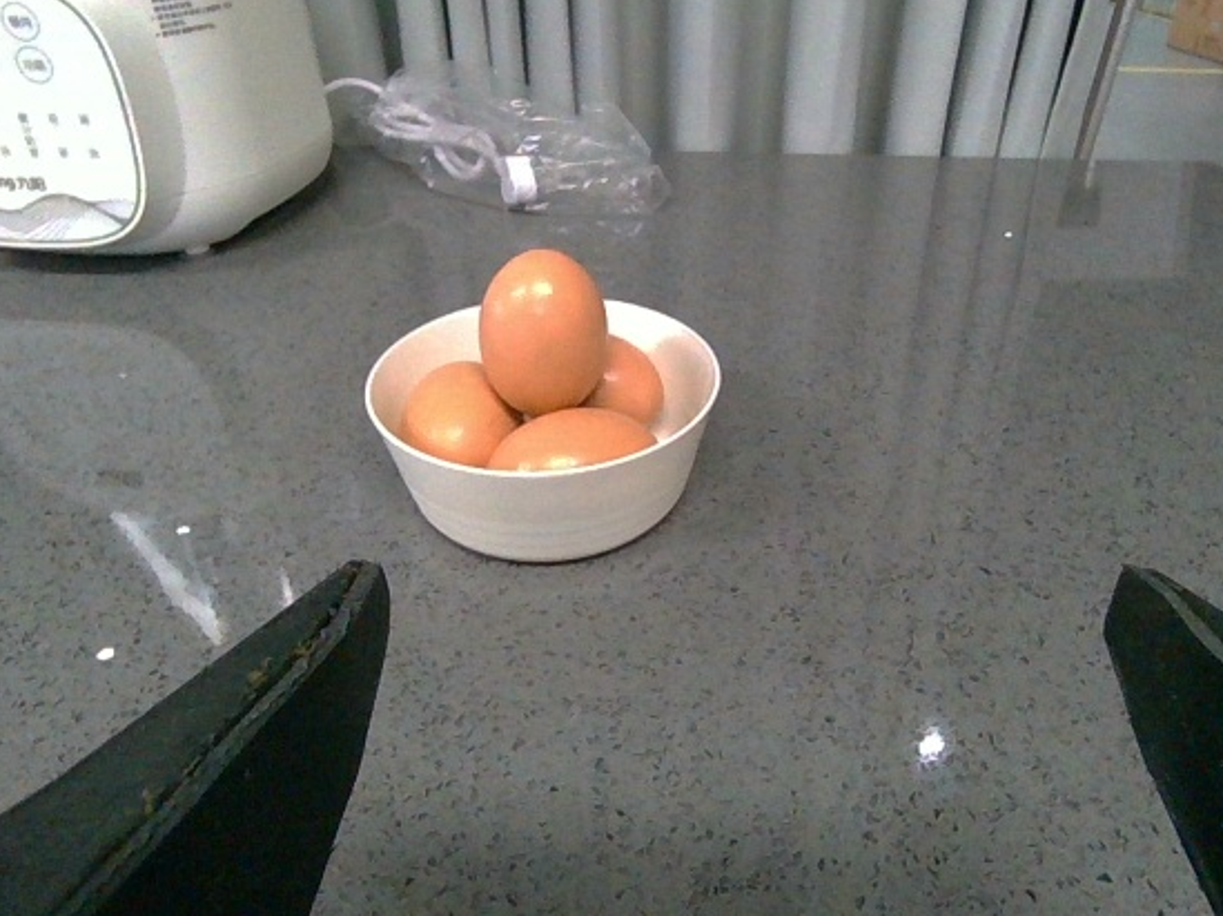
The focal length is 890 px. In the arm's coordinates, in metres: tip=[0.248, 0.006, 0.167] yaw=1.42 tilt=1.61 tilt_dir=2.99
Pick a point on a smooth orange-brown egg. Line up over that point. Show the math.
Smooth orange-brown egg: at (542, 328)
Spot straight below the gripper: below the image
Gap right in the image ≈ -0.048 m
Gap up in the image ≈ 0.180 m
Image right, in the arm's axes = (cos(yaw), sin(yaw)) = (cos(1.42), sin(1.42)) = (0.150, 0.989)
Image up, in the arm's axes = (-sin(yaw), cos(yaw)) = (-0.989, 0.150)
Move = gap right × image right + gap up × image up = -0.048 × (0.150, 0.989) + 0.180 × (-0.989, 0.150) = (-0.185, -0.020) m
New position = tip + move = (0.248, 0.006) + (-0.185, -0.020) = (0.063, -0.014) m
Distance to move = √((-0.185)² + (-0.020)²) = 0.186 m
Lined up before moving (within 0.02 m)? 0.186 ≥ 0.02, so no
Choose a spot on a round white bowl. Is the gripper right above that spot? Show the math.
Round white bowl: at (544, 511)
Spot straight below the gripper: below the image
Gap right in the image ≈ -0.045 m
Gap up in the image ≈ 0.139 m
Image right, in the arm's axes = (cos(yaw), sin(yaw)) = (cos(1.42), sin(1.42)) = (0.150, 0.989)
Image up, in the arm's axes = (-sin(yaw), cos(yaw)) = (-0.989, 0.150)
Move = gap right × image right + gap up × image up = -0.045 × (0.150, 0.989) + 0.139 × (-0.989, 0.150) = (-0.144, -0.024) m
New position = tip + move = (0.248, 0.006) + (-0.144, -0.024) = (0.104, -0.018) m
Distance to move = √((-0.144)² + (-0.024)²) = 0.146 m
Lined up (within 0.02 m)? 0.146 ≥ 0.02, so no
